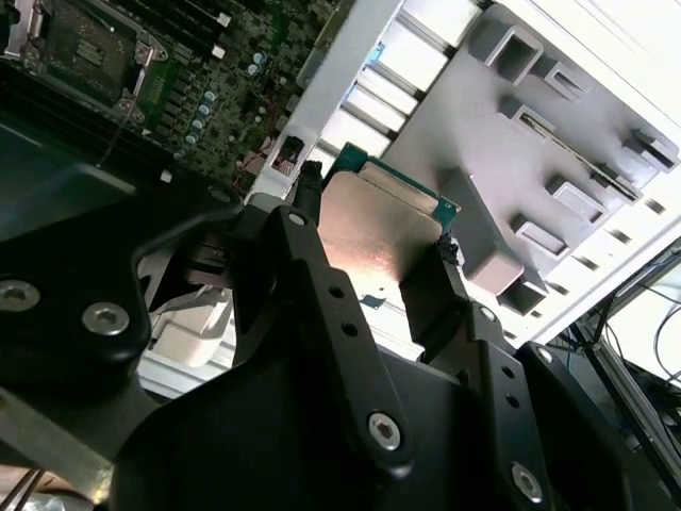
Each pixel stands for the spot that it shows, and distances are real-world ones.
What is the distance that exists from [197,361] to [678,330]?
5.605ft

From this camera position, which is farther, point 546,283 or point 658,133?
point 546,283

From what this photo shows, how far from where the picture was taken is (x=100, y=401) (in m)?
0.062

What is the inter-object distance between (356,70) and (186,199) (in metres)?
0.116

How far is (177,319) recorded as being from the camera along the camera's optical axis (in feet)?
0.875

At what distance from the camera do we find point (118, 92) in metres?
0.331

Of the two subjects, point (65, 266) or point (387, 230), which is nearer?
point (65, 266)

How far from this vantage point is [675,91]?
341 mm

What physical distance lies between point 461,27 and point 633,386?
125.4 cm

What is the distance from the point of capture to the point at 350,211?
0.138 meters

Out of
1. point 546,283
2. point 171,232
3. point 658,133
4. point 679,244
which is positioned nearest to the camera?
point 171,232

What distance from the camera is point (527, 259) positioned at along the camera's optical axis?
1.403 feet

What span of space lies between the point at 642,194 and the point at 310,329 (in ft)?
1.306

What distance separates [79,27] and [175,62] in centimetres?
7.0

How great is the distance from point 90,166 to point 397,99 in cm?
27.1

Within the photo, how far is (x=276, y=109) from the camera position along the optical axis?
1.087ft

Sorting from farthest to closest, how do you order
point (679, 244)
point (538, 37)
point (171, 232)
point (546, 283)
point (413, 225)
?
point (679, 244) → point (546, 283) → point (538, 37) → point (413, 225) → point (171, 232)

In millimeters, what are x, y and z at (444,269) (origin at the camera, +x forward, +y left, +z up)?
(135, -34, -5)

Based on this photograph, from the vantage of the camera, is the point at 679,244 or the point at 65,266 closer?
the point at 65,266

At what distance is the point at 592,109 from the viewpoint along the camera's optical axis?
0.345 metres

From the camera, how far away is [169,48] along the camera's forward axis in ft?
1.033

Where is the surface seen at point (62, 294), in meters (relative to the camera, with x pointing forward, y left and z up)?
(0.063, 0.042, -0.006)

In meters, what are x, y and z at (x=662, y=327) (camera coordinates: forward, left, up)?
(1.415, -1.098, -0.250)
